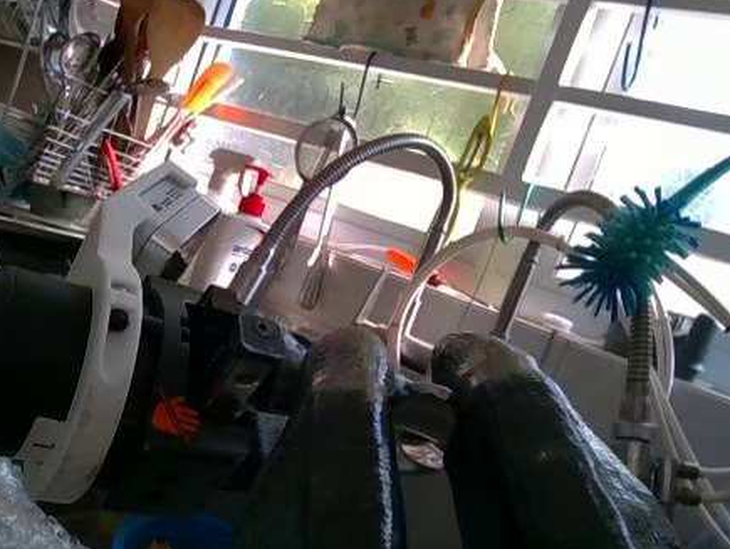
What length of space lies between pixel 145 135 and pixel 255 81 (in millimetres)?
164

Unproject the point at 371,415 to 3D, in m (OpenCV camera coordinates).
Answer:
(0.001, 0.016, 0.073)

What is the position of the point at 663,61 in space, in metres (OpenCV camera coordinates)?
(0.292, -0.208, 0.663)

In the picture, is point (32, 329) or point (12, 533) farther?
point (12, 533)

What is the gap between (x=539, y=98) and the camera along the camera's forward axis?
686mm

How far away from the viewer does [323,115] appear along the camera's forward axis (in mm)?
818

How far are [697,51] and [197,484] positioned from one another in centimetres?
65.6

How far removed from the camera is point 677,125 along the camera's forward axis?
627mm

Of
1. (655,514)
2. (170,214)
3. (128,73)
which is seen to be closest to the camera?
(655,514)

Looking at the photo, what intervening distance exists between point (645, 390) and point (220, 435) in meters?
0.32

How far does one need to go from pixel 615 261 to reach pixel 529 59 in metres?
0.36

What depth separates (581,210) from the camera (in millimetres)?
589

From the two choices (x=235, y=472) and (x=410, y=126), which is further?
(x=410, y=126)

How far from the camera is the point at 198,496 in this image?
18.4cm

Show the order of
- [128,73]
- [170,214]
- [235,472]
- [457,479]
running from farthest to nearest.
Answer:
[128,73], [170,214], [235,472], [457,479]

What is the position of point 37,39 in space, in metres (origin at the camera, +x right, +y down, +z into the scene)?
(-0.373, -0.267, 0.740)

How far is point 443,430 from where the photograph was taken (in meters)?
0.09

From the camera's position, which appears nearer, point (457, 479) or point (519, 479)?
point (519, 479)

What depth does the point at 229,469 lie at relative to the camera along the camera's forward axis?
0.18m

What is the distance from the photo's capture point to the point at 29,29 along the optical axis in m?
0.77

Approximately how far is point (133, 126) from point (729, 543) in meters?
0.73

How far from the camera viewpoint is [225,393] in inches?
6.82

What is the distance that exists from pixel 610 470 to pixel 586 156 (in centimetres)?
65.9
